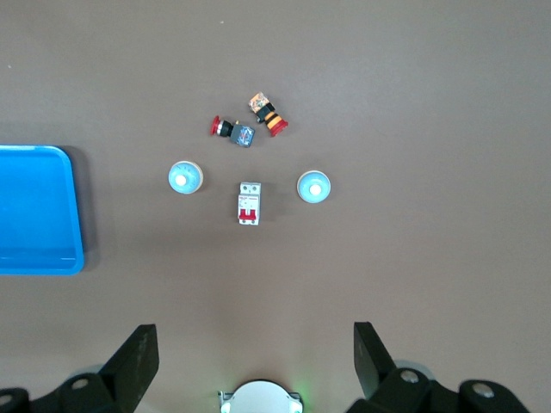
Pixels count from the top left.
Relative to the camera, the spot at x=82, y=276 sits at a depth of 71.2 cm.
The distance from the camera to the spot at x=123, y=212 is 67.7 cm.
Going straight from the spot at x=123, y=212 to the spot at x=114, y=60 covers 28.9 cm.
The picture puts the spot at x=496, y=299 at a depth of 70.5 cm.
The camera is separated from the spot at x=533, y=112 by 61.6 cm.
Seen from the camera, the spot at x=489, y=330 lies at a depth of 72.2 cm.
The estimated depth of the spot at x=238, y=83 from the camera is 61.4 cm.
